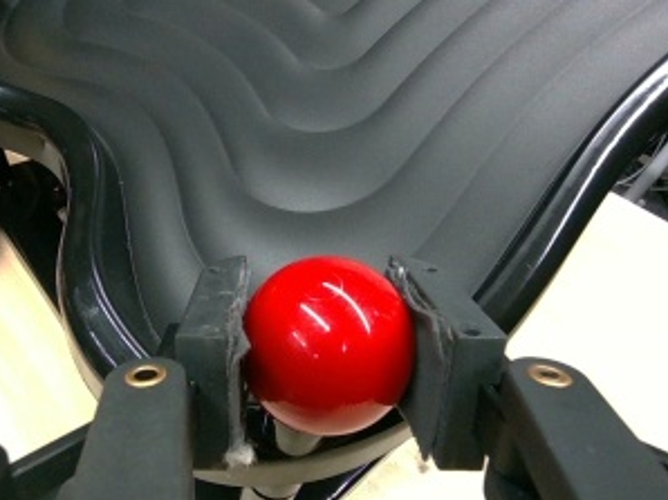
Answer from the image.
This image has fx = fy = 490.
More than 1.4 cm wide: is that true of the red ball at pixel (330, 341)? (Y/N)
Y
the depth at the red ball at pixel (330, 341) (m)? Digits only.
0.083
